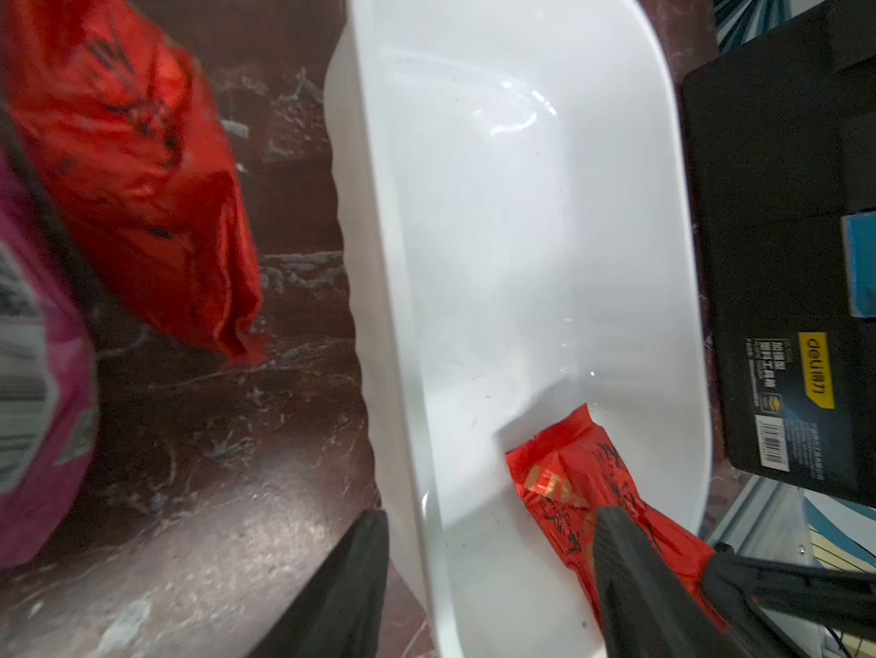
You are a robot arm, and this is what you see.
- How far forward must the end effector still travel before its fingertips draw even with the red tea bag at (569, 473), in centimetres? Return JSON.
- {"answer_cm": 6.8}
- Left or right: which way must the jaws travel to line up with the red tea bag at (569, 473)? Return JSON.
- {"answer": "right"}
